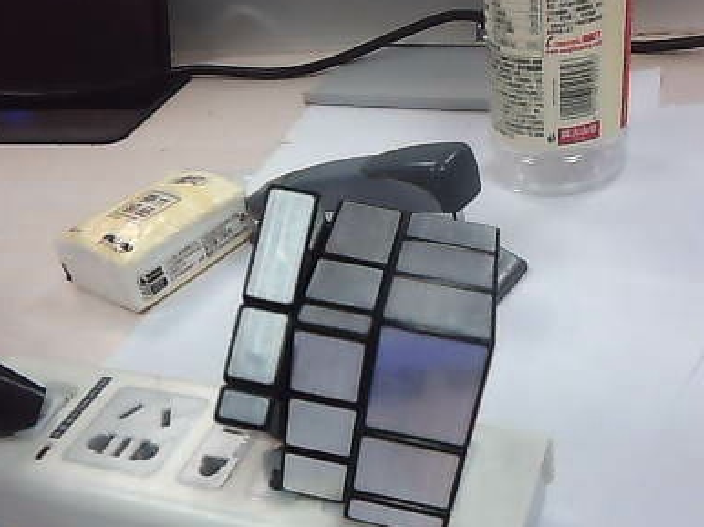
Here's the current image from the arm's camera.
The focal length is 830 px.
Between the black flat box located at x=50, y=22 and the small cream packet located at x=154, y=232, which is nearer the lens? small cream packet
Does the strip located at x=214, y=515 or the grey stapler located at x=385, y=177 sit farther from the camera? grey stapler
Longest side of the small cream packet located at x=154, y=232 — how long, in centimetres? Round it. 9
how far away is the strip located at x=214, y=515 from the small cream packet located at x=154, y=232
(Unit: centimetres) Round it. 18
